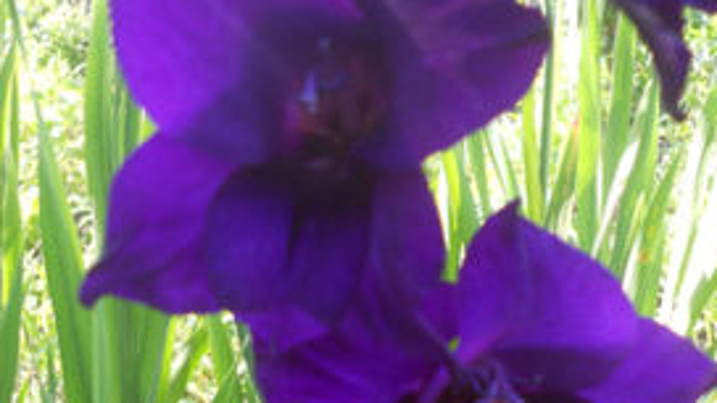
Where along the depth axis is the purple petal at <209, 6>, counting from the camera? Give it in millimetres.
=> 405 mm
